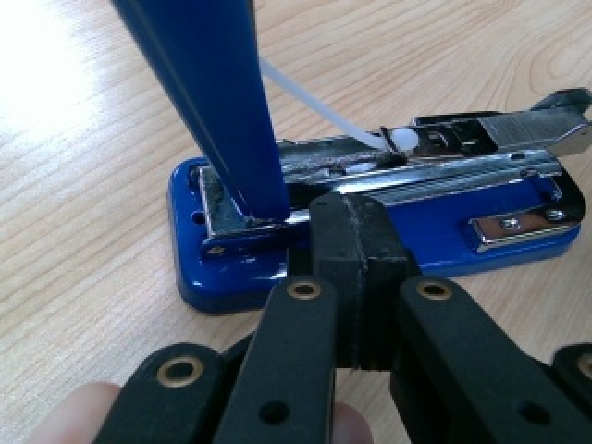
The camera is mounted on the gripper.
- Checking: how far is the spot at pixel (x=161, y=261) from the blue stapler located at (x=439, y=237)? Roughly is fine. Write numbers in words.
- eight centimetres
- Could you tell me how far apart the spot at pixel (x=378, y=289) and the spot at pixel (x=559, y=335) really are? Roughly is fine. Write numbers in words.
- nine centimetres
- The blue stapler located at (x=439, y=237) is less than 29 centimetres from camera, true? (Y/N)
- Y
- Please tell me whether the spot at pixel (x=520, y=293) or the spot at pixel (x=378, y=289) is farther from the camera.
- the spot at pixel (x=520, y=293)
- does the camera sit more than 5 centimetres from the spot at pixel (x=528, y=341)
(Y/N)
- Y
